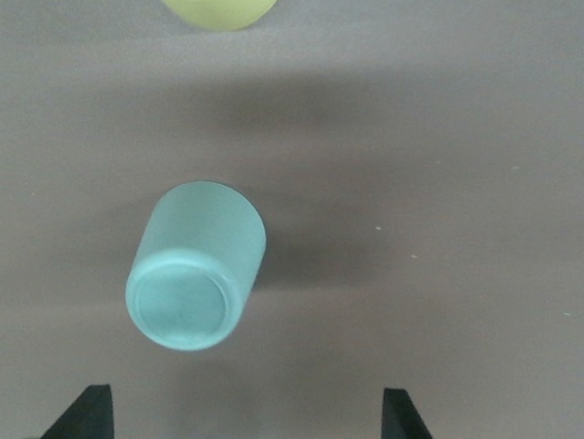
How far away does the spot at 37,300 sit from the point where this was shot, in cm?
30.9 centimeters
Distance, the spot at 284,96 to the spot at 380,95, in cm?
5.6 centimeters
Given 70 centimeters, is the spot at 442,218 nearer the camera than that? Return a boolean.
true
